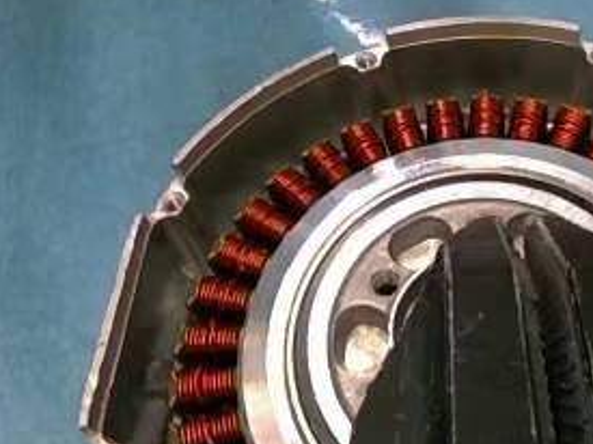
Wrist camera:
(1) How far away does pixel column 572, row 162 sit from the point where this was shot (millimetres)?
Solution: approximately 116 mm
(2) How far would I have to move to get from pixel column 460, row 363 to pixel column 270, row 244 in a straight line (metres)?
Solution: approximately 0.055 m
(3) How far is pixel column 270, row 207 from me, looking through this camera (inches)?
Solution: approximately 4.8 in
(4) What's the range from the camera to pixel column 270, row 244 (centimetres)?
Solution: approximately 12.1 cm
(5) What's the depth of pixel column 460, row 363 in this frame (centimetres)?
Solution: approximately 6.9 cm
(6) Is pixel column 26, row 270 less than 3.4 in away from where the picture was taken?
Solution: no
